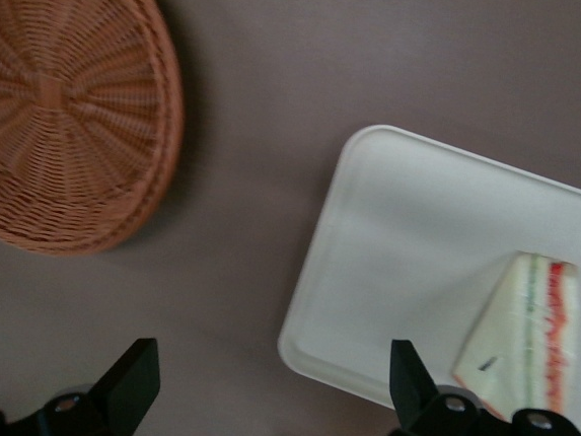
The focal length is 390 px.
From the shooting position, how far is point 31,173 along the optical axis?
406mm

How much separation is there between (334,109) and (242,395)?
329 millimetres

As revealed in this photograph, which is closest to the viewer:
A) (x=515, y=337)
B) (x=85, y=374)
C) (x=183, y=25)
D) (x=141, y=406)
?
(x=141, y=406)

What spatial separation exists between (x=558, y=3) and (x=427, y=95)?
108 mm

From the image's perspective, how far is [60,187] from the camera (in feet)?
1.33

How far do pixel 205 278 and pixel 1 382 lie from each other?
1.137ft

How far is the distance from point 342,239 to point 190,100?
188 millimetres

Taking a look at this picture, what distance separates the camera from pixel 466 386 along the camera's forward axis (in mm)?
352

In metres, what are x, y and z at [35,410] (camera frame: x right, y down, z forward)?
(-0.335, 0.253, 0.530)

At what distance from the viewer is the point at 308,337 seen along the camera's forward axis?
403 mm

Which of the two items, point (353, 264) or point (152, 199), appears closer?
point (152, 199)

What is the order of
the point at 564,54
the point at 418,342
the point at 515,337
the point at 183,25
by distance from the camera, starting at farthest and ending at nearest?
the point at 418,342, the point at 183,25, the point at 515,337, the point at 564,54

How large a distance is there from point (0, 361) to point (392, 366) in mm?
570

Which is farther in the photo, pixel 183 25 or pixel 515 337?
pixel 183 25

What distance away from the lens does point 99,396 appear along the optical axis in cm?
11.4

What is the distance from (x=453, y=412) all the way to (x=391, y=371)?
0.149 feet

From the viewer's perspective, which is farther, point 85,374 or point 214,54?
point 85,374

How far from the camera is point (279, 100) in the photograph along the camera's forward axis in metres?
0.34

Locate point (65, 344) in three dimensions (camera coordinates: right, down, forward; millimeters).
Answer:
(-272, 153, 484)

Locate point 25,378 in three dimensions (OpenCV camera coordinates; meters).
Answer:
(-0.339, 0.206, 0.516)

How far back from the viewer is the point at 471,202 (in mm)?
331

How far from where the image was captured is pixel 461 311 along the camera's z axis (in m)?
0.36

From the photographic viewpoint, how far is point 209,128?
36.2cm
